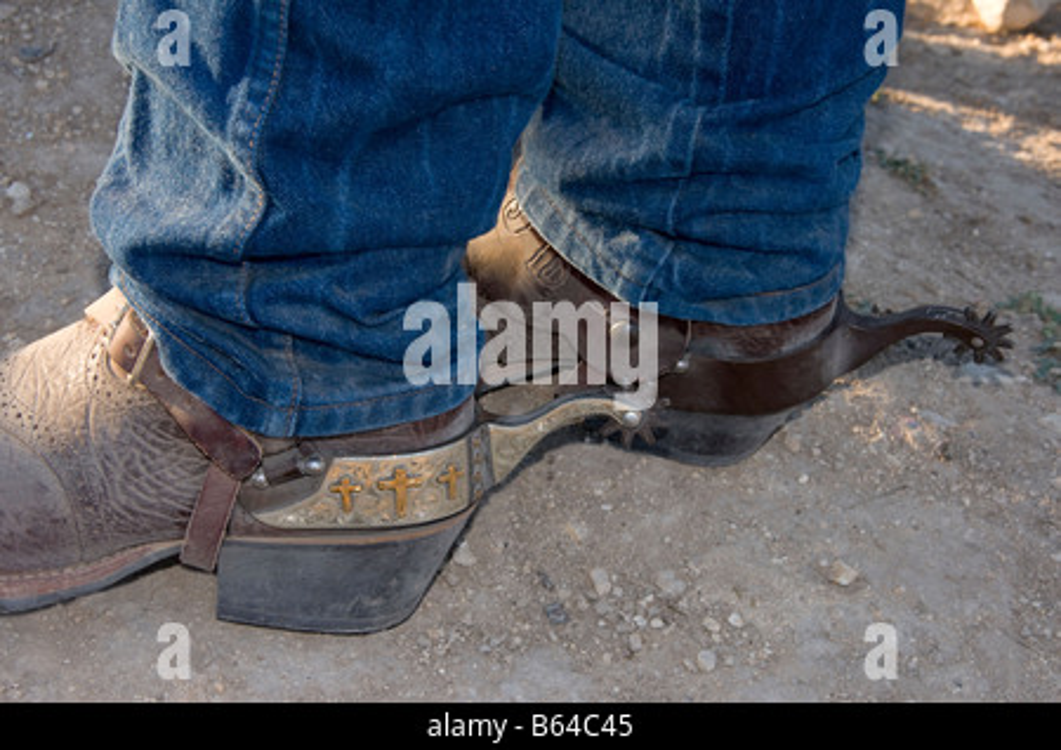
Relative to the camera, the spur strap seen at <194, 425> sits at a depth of 515 mm.
